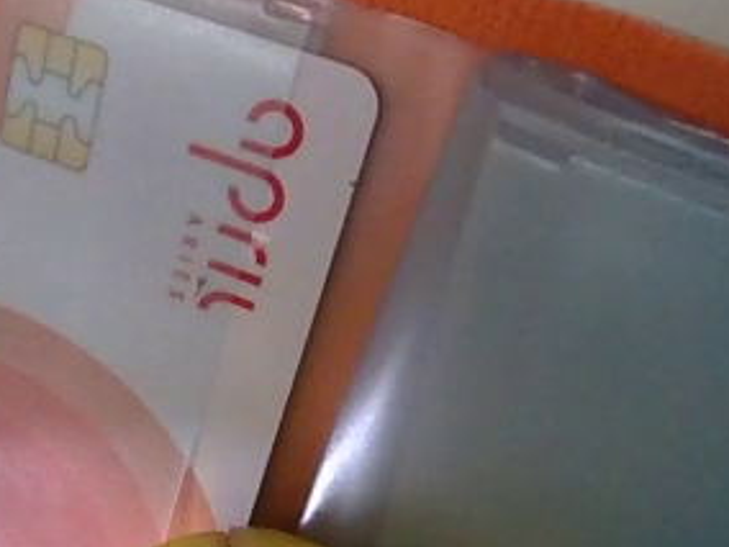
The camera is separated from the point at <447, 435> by 8.6 centimetres.
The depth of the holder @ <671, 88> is 7.5 centimetres.
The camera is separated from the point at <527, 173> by 7.7 centimetres.
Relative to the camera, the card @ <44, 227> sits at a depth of 9.0 centimetres.
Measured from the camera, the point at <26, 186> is 8.9 centimetres away.
